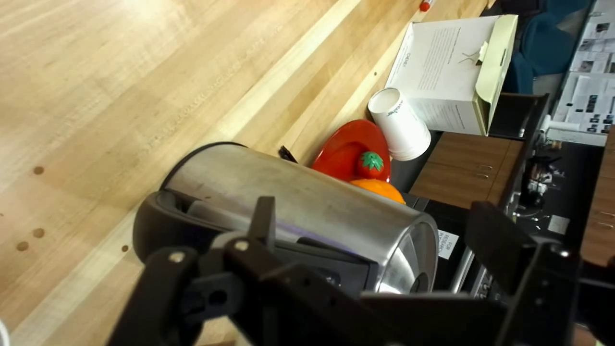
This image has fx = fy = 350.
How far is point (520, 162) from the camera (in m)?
3.429
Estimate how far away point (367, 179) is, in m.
0.568
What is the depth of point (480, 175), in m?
3.507
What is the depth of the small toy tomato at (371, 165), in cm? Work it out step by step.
True size ≈ 4.1 cm
Endpoints: (358, 161), (382, 169)
Size in pixels = √((382 − 358)² + (169 − 161)²) = 25 px
Distance from the camera = focal length × true size / size in pixels = 350 × 4.1 / 25 = 57.4 cm
